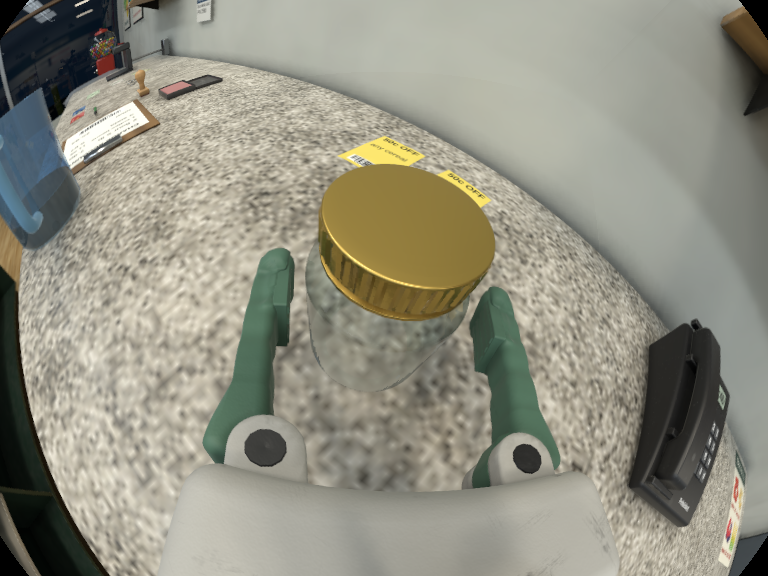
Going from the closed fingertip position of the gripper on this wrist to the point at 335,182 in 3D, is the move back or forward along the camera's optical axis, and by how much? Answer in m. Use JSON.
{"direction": "back", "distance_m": 0.041}

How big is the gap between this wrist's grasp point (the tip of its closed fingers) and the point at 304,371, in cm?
7.7

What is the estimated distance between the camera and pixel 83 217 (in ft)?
0.588

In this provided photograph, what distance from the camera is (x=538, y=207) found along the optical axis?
341mm

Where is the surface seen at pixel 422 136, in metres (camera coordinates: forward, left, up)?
(0.382, -0.060, 0.236)

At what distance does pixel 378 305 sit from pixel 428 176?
0.061 metres

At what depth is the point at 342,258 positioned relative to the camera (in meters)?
0.080

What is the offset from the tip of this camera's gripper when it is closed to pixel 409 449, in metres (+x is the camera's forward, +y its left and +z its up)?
(0.012, -0.013, -0.096)

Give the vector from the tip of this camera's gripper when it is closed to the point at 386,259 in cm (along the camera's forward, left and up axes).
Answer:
(-5.7, 0.2, 1.0)

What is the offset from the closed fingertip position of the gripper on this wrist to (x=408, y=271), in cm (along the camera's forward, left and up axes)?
(-5.8, -0.5, 0.7)

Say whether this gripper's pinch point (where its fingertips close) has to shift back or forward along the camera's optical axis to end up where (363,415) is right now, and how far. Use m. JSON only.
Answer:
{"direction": "forward", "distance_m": 0.019}

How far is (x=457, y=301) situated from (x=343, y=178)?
6.1cm

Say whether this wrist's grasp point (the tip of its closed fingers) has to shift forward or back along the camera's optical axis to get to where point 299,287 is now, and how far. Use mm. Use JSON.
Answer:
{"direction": "forward", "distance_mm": 59}

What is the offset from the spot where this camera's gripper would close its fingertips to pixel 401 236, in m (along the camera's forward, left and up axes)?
(-0.051, -0.003, 0.018)

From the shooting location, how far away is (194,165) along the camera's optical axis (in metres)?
0.253

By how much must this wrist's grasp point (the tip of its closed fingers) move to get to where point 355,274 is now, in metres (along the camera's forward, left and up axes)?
(-0.055, 0.011, 0.006)

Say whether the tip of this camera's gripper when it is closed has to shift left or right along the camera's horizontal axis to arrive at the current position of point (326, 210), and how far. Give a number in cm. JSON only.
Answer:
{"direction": "left", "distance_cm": 2.1}

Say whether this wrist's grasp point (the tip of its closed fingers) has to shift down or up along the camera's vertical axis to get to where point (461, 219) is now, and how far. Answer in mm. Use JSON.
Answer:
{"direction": "up", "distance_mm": 28}

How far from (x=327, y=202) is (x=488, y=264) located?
2.25 inches

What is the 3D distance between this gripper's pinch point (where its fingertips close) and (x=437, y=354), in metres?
0.077
